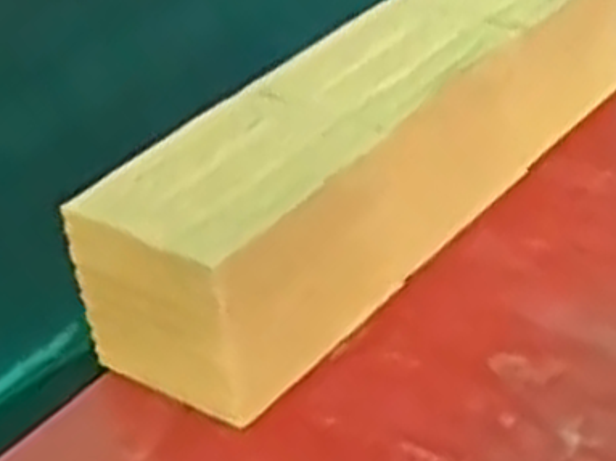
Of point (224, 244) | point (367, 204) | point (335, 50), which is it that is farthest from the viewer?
point (335, 50)

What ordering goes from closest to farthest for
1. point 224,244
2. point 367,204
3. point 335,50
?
1. point 224,244
2. point 367,204
3. point 335,50

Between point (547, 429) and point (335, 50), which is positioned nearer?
point (547, 429)

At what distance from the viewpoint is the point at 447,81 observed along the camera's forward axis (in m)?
0.84

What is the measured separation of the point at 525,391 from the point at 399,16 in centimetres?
29.8

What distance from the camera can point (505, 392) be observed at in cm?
74.6

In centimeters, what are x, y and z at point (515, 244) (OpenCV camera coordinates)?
(13.8, 1.0, 85.1)

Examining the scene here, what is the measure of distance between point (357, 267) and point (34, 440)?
0.708 feet

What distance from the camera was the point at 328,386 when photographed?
0.76m

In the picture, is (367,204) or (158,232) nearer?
(158,232)

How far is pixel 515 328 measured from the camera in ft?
2.58

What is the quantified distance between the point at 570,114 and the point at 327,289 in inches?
11.72

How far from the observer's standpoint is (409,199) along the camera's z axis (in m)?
0.82

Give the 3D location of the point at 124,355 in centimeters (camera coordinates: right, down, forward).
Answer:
(-10.8, 7.4, 75.9)

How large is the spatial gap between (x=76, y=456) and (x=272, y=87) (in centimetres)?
26.9

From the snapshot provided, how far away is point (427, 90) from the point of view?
0.83 metres

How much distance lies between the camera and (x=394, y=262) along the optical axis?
820mm

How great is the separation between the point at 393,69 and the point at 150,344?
25.0cm

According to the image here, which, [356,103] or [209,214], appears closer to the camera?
[209,214]

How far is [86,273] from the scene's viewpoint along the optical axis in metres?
0.75

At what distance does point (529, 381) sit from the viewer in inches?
29.50

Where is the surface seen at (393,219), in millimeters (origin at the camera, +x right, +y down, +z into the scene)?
(54, -7, 810)

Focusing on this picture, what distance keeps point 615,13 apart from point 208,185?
0.40 metres
